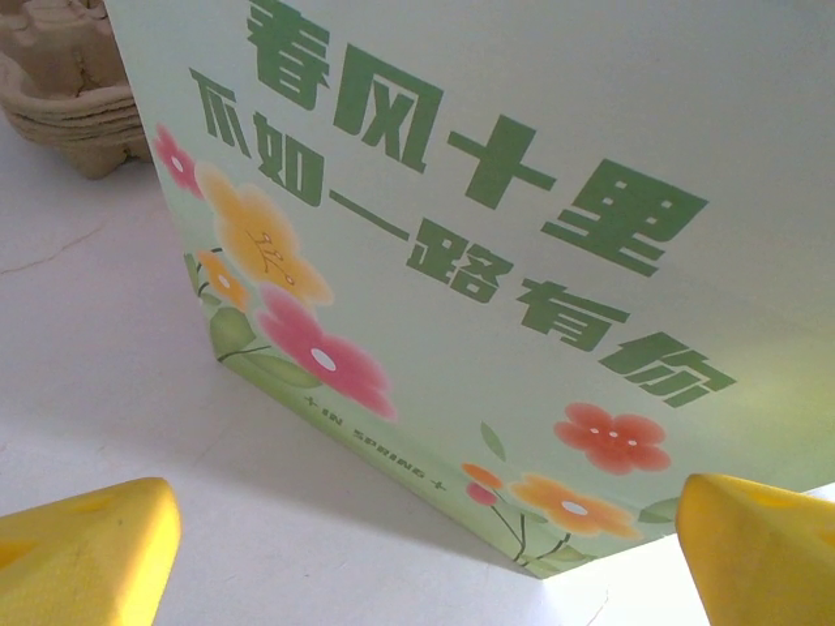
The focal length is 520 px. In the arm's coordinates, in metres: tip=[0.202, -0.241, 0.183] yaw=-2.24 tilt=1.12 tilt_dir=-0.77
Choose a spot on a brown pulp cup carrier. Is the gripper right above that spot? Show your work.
Brown pulp cup carrier: pixel (85, 123)
Where the gripper would land: (350, 622)
Error right in the picture ≈ -0.178 m
Error up in the picture ≈ 0.238 m
Picture right, in the arm's axes = (cos(yaw), sin(yaw)) = (cos(-2.24), sin(-2.24)) = (-0.620, -0.784)
Picture up, in the arm's axes = (-sin(yaw), cos(yaw)) = (0.784, -0.620)
Move = error right * picture right + error up * picture up = -0.178 * (-0.620, -0.784) + 0.238 * (0.784, -0.620) = (0.297, -0.008) m
New position = tip + move = (0.202, -0.241) + (0.297, -0.008) = (0.499, -0.249) m
Distance to move = sqrt(0.297^2 + (-0.008)^2) = 0.297 m
Lined up (within 0.02 m)? 0.297 >= 0.02, so no
